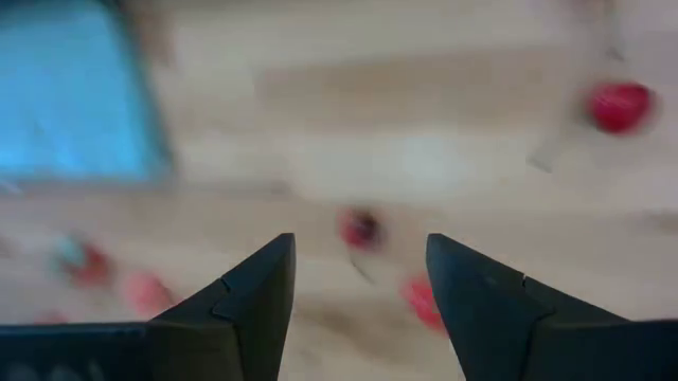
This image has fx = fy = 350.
the red fruit located at (x=620, y=100) lateral displacement from the gripper axis (m; count right as positive): +0.115
wrist frame vert delta from the tool axis to the red fruit located at (x=620, y=100) (m; positive means up): +0.041
forward end effector travel left to the red fruit located at (x=620, y=100) (m): 0.061
